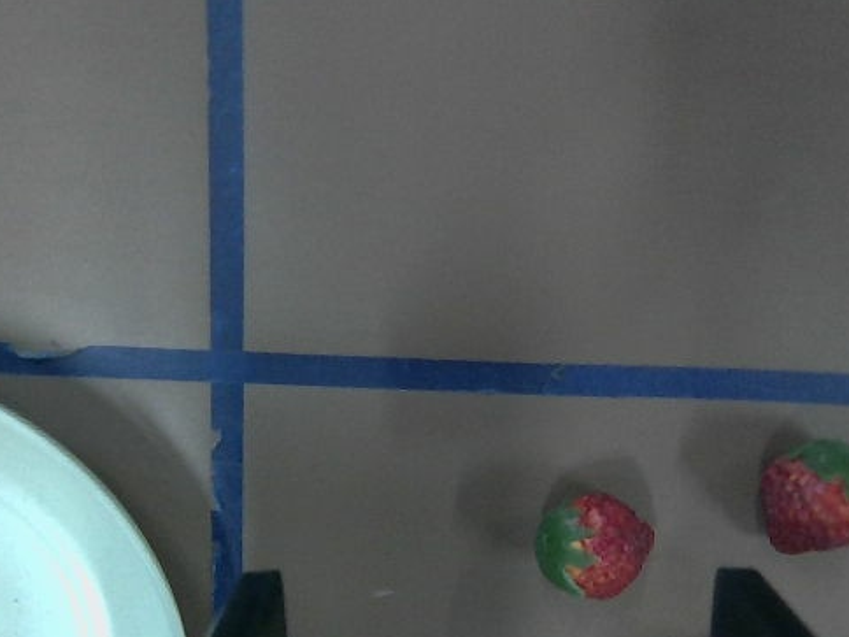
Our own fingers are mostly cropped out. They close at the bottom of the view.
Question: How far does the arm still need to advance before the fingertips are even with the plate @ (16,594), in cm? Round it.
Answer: 8 cm

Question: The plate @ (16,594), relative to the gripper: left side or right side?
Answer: left

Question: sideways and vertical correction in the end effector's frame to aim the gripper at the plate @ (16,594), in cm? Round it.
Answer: left by 14 cm; down by 4 cm

